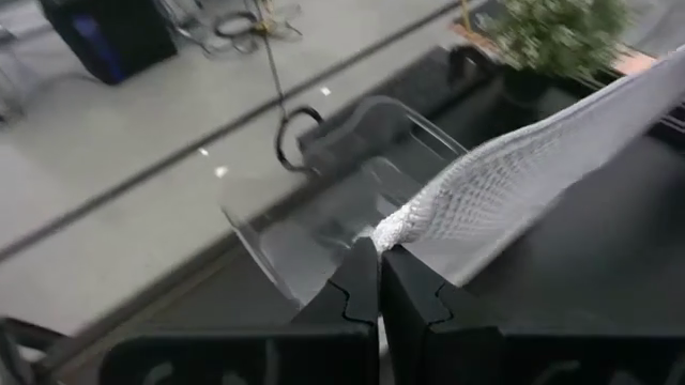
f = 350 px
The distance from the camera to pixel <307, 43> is eight feet.
